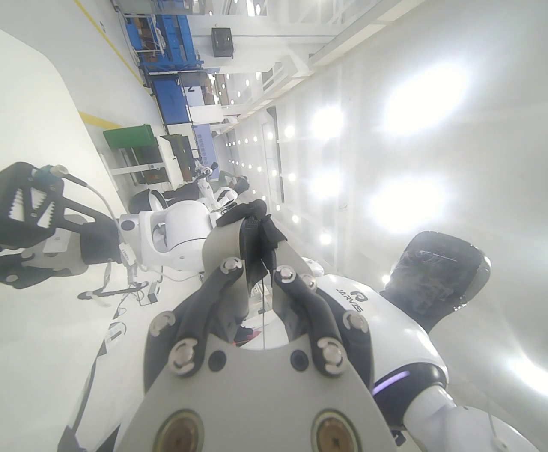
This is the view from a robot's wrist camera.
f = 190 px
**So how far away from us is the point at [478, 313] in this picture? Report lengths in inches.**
Approximately 114.0 inches.

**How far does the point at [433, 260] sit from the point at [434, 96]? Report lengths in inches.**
Approximately 152.6 inches.

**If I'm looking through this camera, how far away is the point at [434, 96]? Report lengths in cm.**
Approximately 293.2 centimetres.

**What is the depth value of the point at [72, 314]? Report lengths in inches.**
Approximately 14.0 inches.

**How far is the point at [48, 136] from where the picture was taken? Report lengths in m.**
Approximately 0.416 metres.

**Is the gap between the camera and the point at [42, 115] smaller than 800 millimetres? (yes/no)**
Yes.

